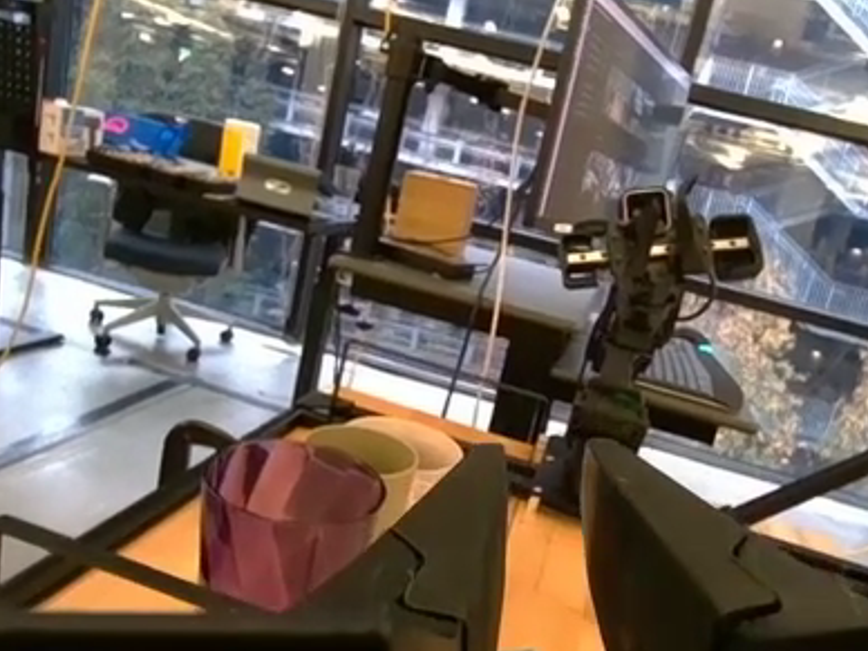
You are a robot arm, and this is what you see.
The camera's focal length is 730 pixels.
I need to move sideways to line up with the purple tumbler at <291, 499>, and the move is 11.5 centimeters to the left.
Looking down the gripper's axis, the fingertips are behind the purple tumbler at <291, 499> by 25.0 centimeters.
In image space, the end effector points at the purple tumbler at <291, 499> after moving down.
